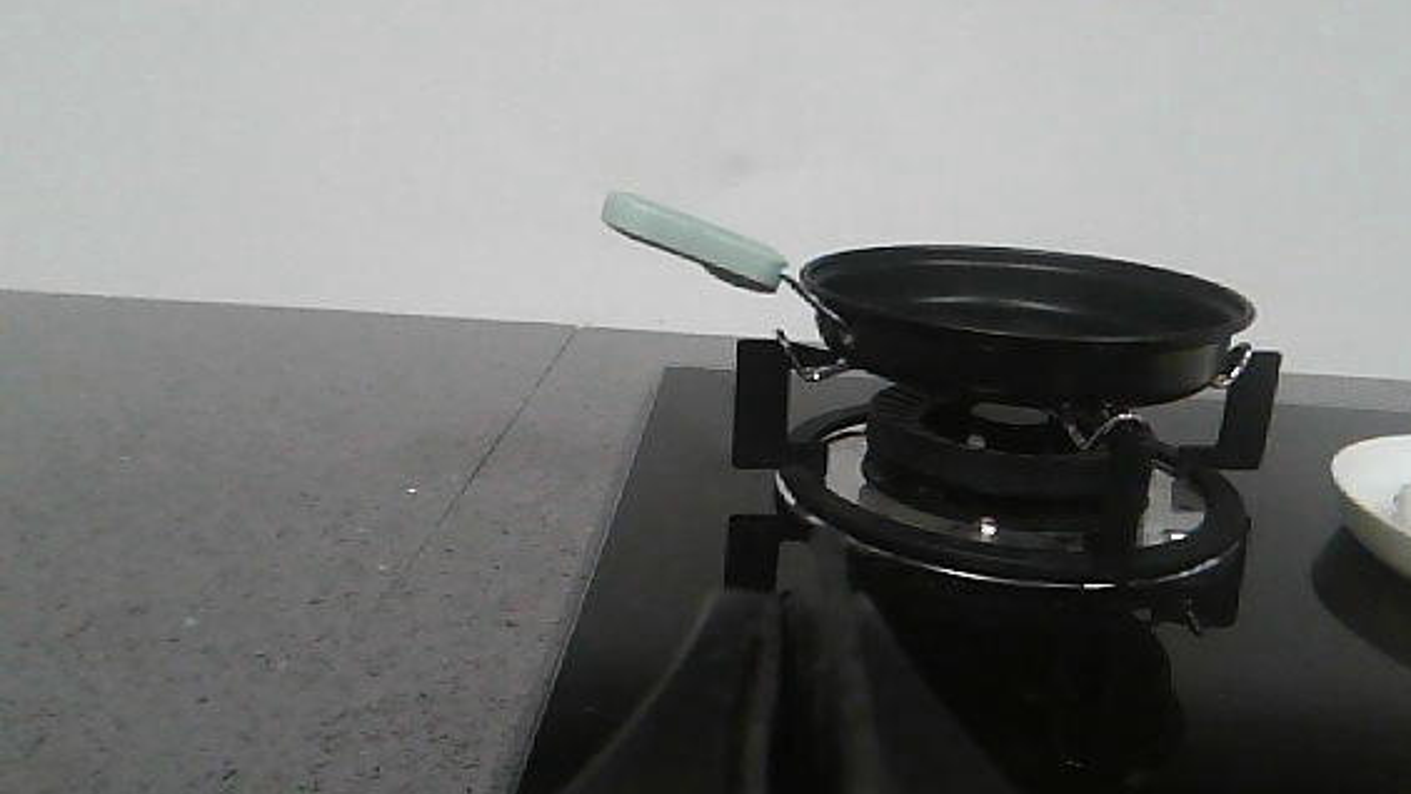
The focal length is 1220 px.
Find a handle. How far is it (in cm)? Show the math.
Pixel: (740, 260)
Endpoints: (605, 207), (779, 276)
Span in the image = √((779 - 605)² + (276 - 207)²) = 187 px
Physical span ≈ 6.0 cm
Depth = focal length × physical span / span in the image = 1220 × 6.0 / 187 = 39.1 cm
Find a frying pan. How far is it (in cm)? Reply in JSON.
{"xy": [1145, 343], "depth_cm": 39.9}
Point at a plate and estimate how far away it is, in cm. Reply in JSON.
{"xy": [1374, 468], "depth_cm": 48.6}
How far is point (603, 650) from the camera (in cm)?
35.0
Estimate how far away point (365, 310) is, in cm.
73.6
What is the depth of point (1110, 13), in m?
0.694
